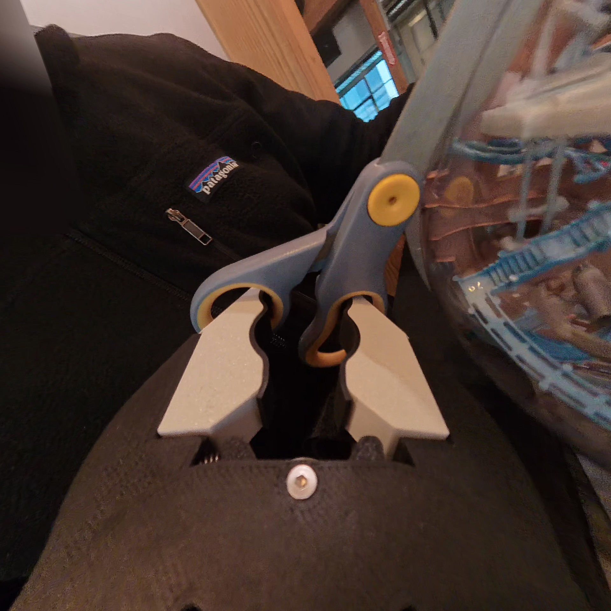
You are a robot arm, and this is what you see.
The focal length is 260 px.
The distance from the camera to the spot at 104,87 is 19 cm.
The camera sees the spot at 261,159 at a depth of 25 cm.
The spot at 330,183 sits 34 cm from the camera.
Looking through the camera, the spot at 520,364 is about 10 cm away.
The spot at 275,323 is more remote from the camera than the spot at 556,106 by 5 cm.
